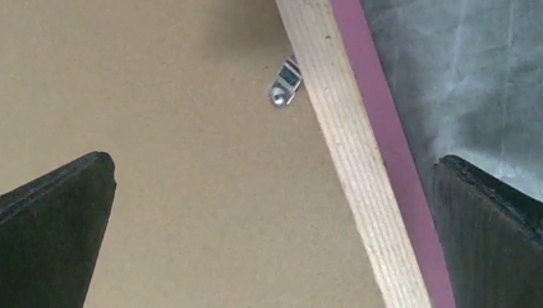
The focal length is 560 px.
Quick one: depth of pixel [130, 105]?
21.3 cm
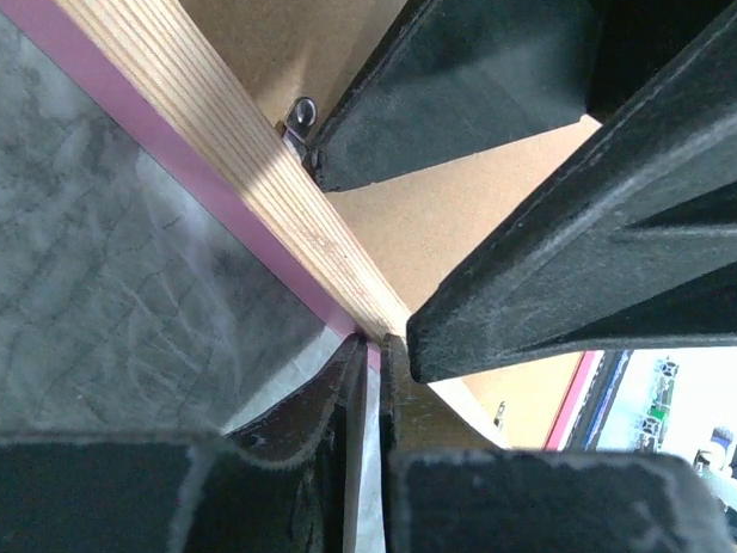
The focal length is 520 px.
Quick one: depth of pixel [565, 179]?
6.5 cm
